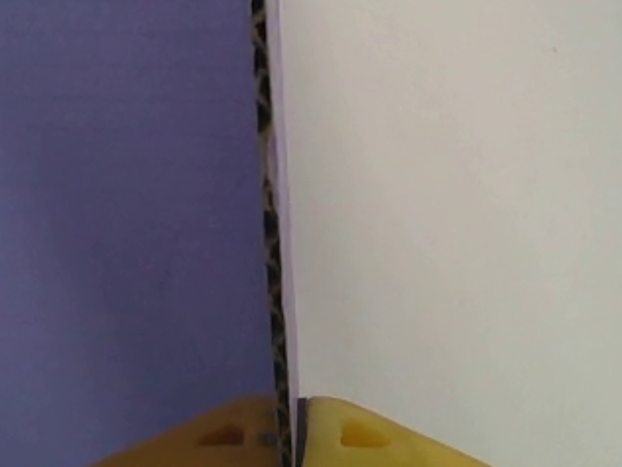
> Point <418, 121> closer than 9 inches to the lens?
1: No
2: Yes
1
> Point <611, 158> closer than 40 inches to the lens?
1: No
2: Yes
2
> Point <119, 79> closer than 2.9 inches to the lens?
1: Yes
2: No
2
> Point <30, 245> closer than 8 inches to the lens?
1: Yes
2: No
1
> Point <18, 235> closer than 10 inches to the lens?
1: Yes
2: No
1
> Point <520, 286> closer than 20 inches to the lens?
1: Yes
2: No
1
